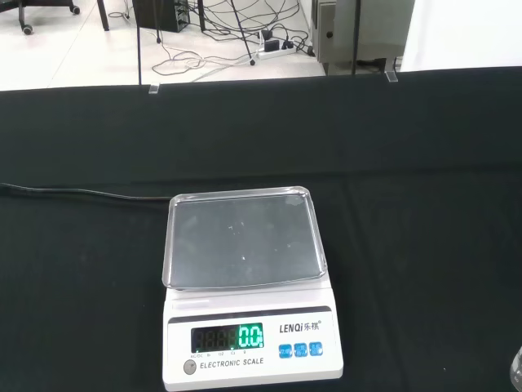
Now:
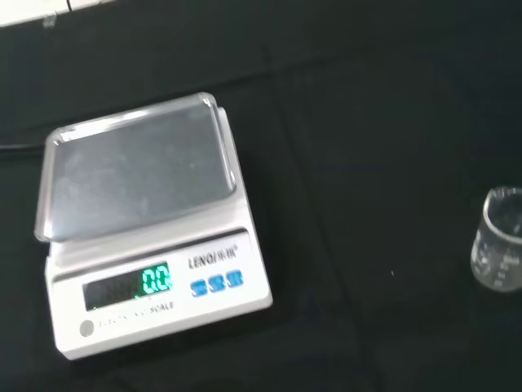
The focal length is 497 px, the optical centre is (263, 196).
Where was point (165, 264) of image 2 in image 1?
[259, 324]
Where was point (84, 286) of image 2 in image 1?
[192, 330]
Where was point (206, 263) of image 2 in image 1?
[294, 330]
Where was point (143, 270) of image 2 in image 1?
[240, 326]
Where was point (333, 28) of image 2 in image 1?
[401, 144]
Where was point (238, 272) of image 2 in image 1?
[319, 343]
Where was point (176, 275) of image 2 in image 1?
[268, 336]
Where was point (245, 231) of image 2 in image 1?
[329, 309]
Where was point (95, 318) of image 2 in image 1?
[197, 360]
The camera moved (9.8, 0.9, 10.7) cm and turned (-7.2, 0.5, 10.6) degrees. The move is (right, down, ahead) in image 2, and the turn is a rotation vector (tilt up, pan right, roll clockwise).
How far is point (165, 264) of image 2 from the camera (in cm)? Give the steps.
In image 1: (259, 324)
Lens distortion: small
Without the rotation = (259, 324) rotated by (7.2, -0.5, -10.6) degrees = (272, 258)
Shift in x = 272 - 165 = 107 px
Pixels from centre = 272 - 263 = 9 px
Depth = (focal length * move right - pixels from centre * move ahead) / shift = (497 * 9.8 - 9 * 10.7) / 107 = (4870.6 - 96.3) / 107 = 4774.3 / 107 = 44.6 cm
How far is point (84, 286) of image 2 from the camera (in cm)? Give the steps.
In image 1: (192, 330)
Lens distortion: small
Without the rotation = (192, 330) rotated by (7.2, -0.5, -10.6) degrees = (209, 276)
Shift in x = 209 - 84 = 125 px
Pixels from centre = 209 - 263 = -54 px
Depth = (focal length * move right - pixels from centre * move ahead) / shift = (497 * 9.8 - (-54) * 10.7) / 125 = (4870.6 - (-577.8)) / 125 = 5448.4 / 125 = 43.6 cm
